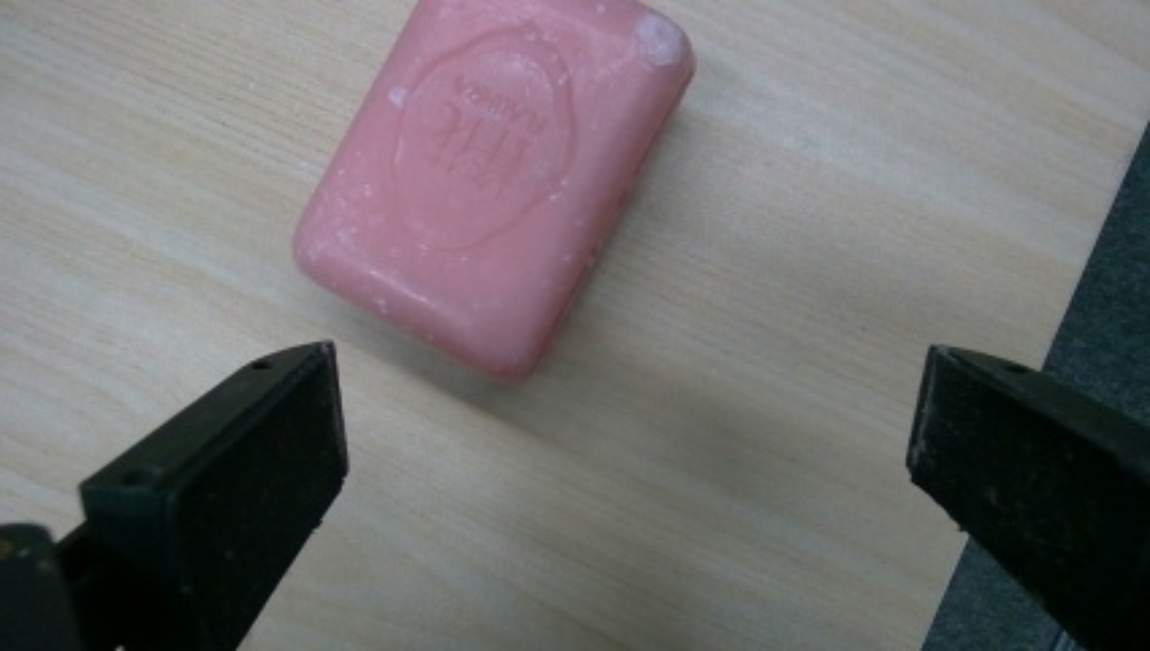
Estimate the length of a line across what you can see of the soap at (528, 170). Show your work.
Real span ~ 5.2 cm
Edges: (373, 86), (619, 219)
Span in pixels = sqrt((619 - 373)**2 + (219 - 86)**2) = 280 px
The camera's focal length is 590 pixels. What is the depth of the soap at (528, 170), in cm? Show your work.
Depth = focal length * real span / span in pixels = 590 * 5.2 / 280 = 11.0 cm
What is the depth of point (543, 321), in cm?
11.0
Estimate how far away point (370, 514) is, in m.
0.137
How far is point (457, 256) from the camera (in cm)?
10.8
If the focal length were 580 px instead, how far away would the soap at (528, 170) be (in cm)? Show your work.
Depth = focal length * real span / span in pixels = 580 * 5.2 / 280 = 10.8 cm
